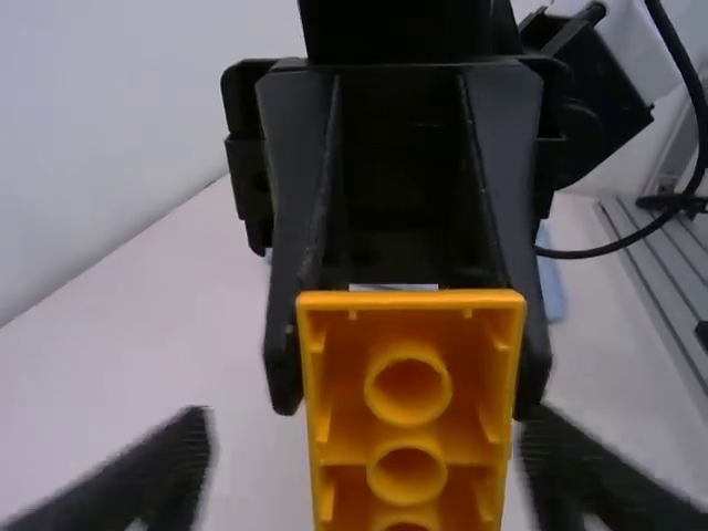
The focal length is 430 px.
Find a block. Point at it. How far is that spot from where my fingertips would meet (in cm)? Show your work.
Where the fingertips would meet: at (365, 426), depth ≈ 9.5 cm
Block: at (409, 371), depth ≈ 7.2 cm
Ahead = object depth − fingertip depth = 7.2 − 9.5 = -2.3 cm
Right of the fingertips ≈ 0.7 cm
Down from the fingertips ≈ -1.7 cm
Distance = √(ahead² + right² + down²) = √((-2.3)² + 0.7² + (-1.7)²) = 2.9 cm
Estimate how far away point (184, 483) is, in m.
0.078
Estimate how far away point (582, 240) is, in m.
0.690
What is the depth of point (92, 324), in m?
0.432
